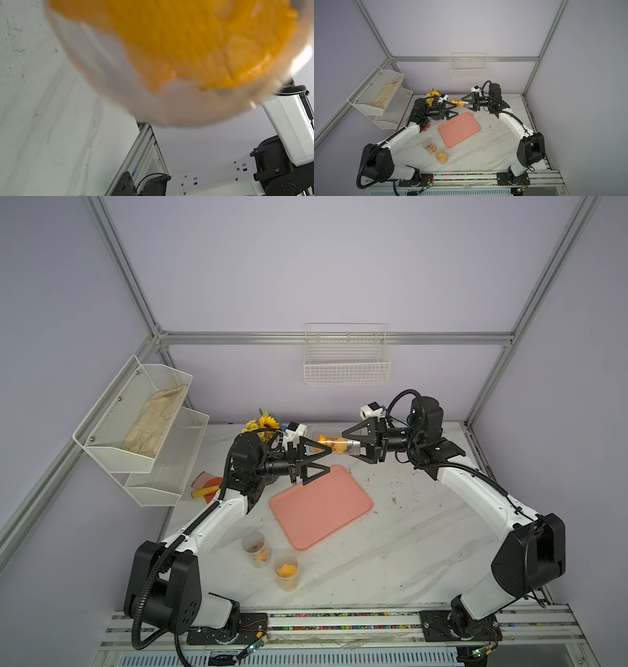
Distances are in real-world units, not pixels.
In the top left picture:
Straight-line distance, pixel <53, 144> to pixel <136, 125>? about 12.5 in
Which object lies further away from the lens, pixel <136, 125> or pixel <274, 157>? pixel <136, 125>
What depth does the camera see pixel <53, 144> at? about 20.2 in
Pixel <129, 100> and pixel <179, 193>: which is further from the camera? pixel <179, 193>
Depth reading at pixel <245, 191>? about 17.6 in
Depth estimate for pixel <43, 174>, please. about 19.0 in
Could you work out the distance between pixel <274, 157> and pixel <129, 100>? about 15.8 in
